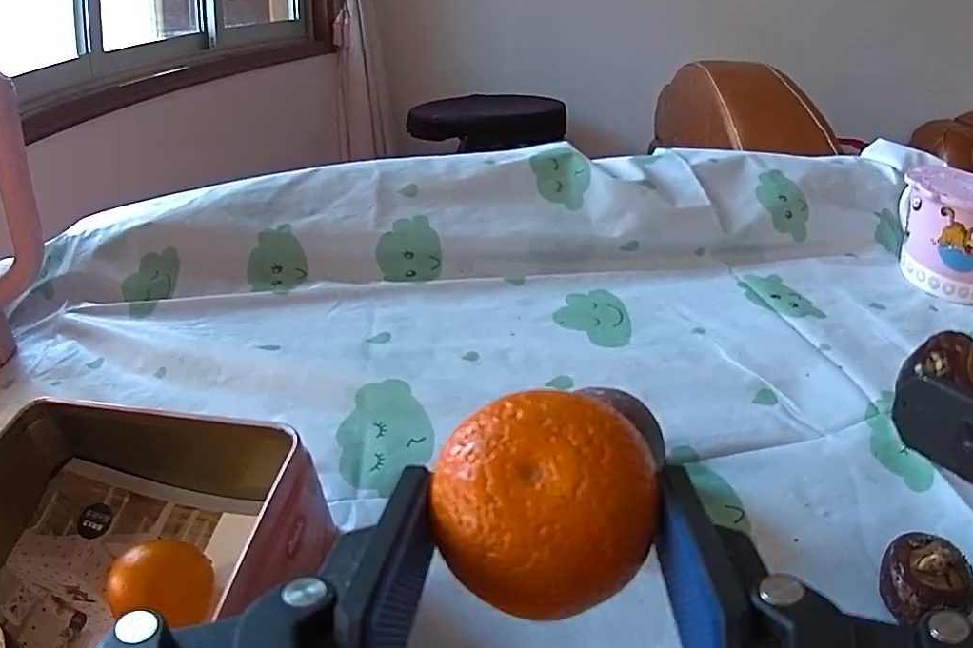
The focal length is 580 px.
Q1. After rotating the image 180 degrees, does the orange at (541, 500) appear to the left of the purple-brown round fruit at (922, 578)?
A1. No.

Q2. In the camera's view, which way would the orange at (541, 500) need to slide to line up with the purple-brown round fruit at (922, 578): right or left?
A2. Right.

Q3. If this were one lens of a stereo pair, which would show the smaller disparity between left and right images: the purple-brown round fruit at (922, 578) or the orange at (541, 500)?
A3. The purple-brown round fruit.

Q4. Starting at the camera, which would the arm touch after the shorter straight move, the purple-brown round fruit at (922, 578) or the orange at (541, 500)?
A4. The orange.

